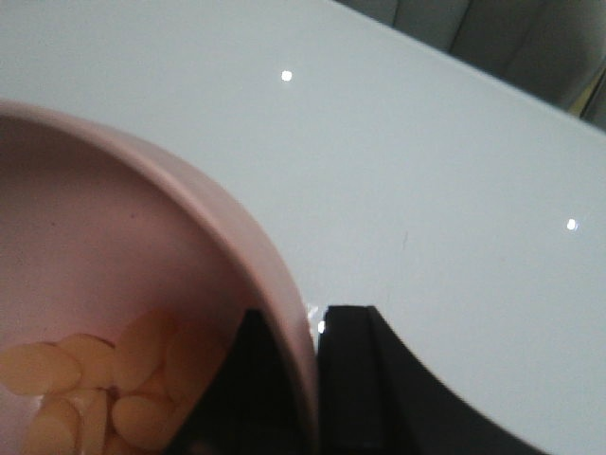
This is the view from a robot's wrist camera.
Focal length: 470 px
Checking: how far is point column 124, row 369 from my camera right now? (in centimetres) It's 15.1cm away.
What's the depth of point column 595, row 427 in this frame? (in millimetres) It's roughly 332mm from the lens.
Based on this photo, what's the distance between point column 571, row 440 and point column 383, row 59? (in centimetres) approx 48.3cm
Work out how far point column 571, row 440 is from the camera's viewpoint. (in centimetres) Roughly 32.4cm.
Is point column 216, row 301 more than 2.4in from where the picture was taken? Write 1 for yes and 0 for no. 1
